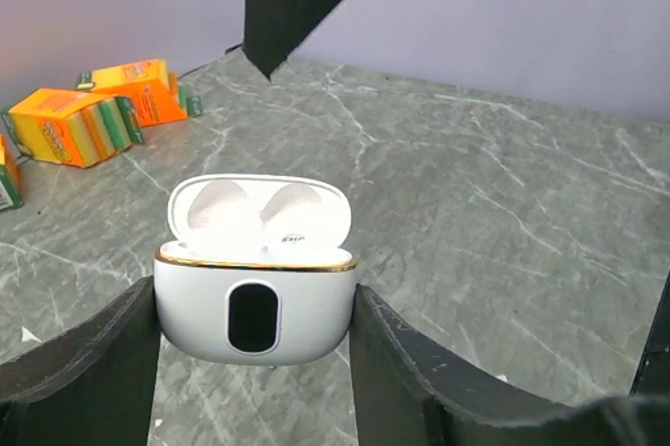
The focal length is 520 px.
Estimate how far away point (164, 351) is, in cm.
41.8
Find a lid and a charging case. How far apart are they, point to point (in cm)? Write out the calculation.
Lid: pixel (217, 211), depth ≈ 13.6 cm
Charging case: pixel (254, 282), depth ≈ 12.6 cm
Gap across the image ≈ 2.0 cm
Depth gap = 13.6 - 12.6 = 1.0 cm
Total distance = √(gap across the image² + depth gap²) = √(2.0² + 1.0²) = 2.2 cm
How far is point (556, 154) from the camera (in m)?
0.56
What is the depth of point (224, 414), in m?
0.37
